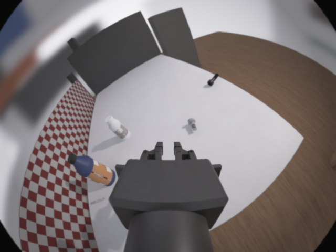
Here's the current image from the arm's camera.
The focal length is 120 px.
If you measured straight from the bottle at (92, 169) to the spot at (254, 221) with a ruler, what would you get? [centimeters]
120.6cm.
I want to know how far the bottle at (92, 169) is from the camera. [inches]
10.2in.
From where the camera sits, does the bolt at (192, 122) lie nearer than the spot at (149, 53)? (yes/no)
Yes.
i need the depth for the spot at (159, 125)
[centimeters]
39.8cm.
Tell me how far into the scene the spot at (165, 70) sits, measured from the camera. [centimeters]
65.9cm.
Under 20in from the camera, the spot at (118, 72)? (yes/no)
No.
